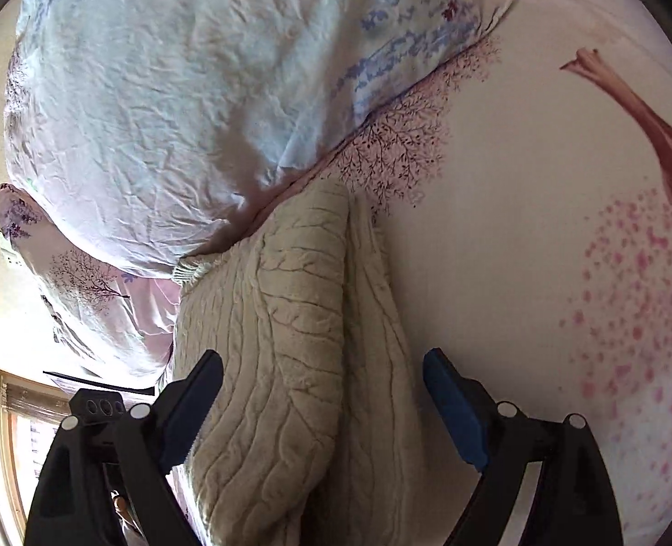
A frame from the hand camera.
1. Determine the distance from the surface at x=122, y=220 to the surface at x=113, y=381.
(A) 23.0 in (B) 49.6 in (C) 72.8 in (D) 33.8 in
(A)
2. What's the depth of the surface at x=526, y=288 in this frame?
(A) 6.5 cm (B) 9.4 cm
(B)
